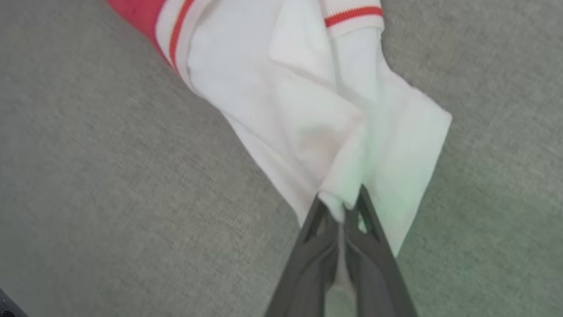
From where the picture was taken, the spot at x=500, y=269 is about 11.4 centimetres away.
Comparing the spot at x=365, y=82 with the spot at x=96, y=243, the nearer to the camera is the spot at x=365, y=82.
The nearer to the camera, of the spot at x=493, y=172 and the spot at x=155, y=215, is the spot at x=493, y=172.
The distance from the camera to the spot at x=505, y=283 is 11.3 centimetres.
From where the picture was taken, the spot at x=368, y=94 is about 11.2 centimetres away.
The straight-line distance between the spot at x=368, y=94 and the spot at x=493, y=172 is 6.0 centimetres.
